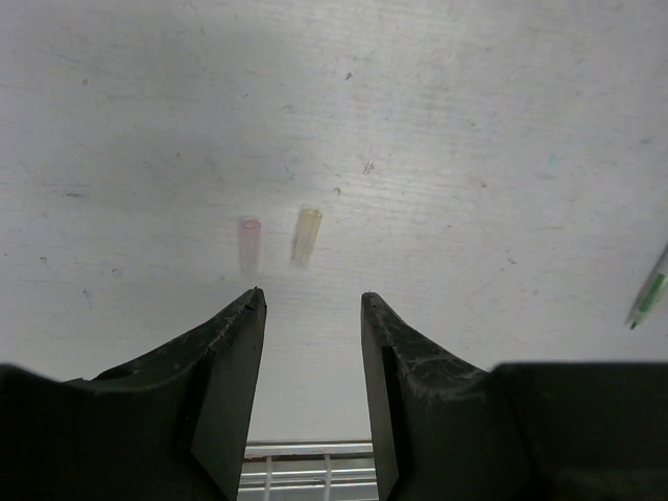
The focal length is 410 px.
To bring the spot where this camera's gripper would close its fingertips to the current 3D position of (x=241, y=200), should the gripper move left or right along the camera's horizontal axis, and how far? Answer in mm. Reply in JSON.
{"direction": "left", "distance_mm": 38}

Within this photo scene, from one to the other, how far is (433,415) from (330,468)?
0.312m

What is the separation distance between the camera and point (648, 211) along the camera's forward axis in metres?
0.249

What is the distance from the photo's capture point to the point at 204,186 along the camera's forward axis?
7.98 inches

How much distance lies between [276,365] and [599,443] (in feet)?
0.804

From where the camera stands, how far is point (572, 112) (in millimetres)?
213

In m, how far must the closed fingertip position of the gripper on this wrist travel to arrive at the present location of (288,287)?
0.089

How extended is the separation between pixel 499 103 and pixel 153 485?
8.42 inches

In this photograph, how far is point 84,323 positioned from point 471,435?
0.242m

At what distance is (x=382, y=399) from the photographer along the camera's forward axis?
0.081 metres

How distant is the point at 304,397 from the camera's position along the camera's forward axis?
27.8 cm

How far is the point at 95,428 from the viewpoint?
47mm

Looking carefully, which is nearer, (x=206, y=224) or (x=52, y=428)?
(x=52, y=428)

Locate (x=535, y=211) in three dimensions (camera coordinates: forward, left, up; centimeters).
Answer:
(23.7, -12.2, 2.5)

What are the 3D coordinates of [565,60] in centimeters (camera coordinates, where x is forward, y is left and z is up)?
(20.0, -11.8, 9.6)

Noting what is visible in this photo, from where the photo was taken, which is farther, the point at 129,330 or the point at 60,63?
the point at 129,330

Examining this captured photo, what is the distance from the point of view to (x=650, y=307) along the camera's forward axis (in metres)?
0.281

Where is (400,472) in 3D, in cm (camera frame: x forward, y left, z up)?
(6.9, -1.2, -3.7)

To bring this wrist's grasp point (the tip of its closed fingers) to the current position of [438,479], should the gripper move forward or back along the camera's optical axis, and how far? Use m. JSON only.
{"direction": "back", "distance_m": 0.097}

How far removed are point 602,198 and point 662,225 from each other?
0.053 metres

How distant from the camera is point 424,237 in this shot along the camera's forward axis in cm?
23.4

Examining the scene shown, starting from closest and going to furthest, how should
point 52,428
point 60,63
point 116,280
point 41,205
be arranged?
point 52,428 → point 60,63 → point 41,205 → point 116,280

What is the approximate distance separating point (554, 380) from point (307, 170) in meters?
0.184

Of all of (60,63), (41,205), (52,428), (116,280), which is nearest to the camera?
(52,428)

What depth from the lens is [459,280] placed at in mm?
252

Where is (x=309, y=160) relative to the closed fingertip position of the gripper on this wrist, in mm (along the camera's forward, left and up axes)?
(55, 3, 64)
